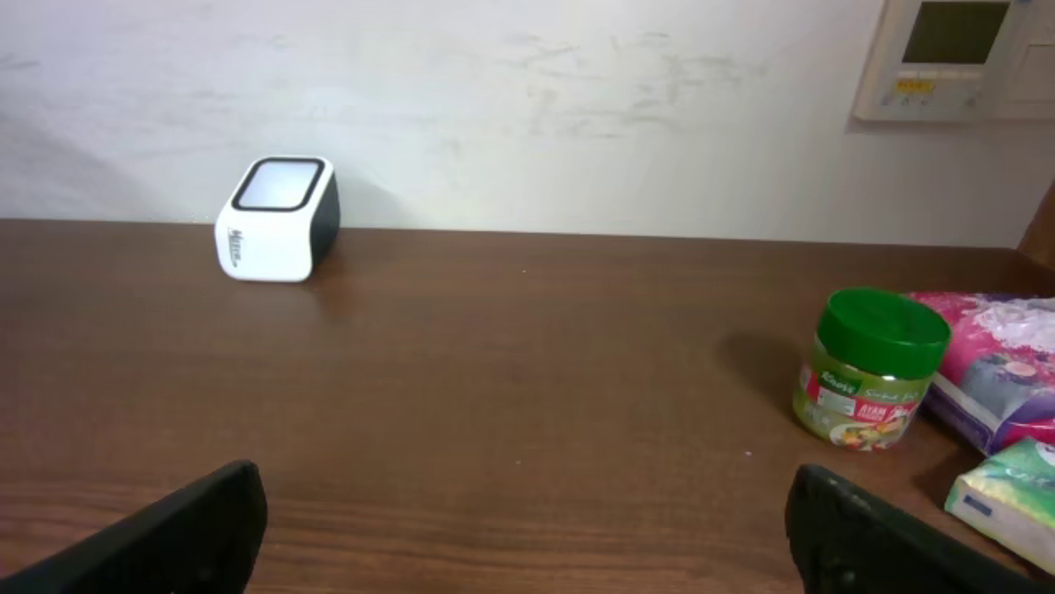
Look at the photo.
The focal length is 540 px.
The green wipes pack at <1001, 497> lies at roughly 10.6 in from the camera.
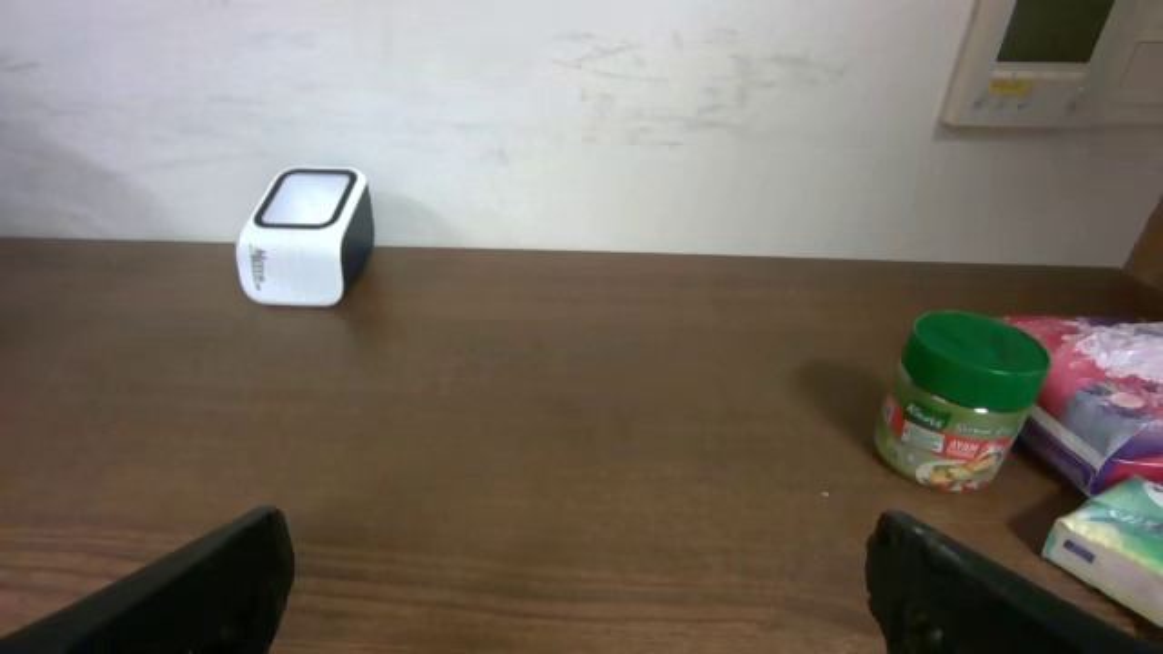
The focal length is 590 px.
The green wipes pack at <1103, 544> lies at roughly 10.6 in from the camera.
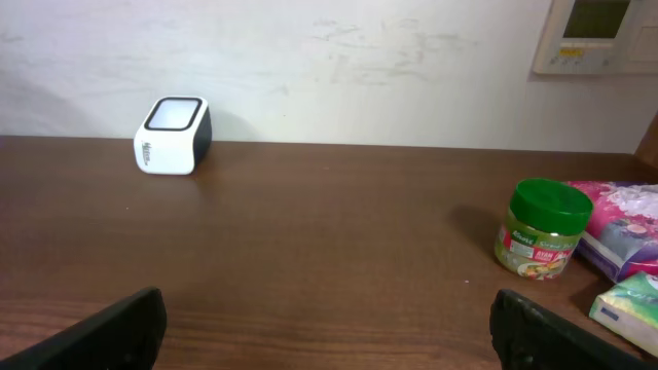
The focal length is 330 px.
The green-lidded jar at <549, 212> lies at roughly 11.6 in from the camera.
